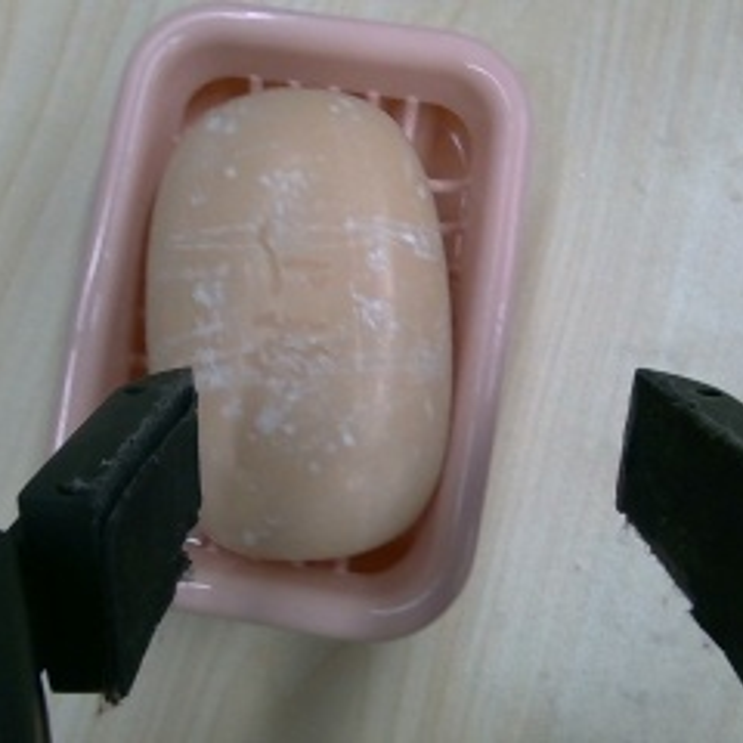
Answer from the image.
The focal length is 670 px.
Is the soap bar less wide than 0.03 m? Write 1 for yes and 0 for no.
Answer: 0
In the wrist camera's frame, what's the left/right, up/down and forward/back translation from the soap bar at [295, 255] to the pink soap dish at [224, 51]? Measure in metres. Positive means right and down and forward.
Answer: [-0.018, -0.050, 0.029]
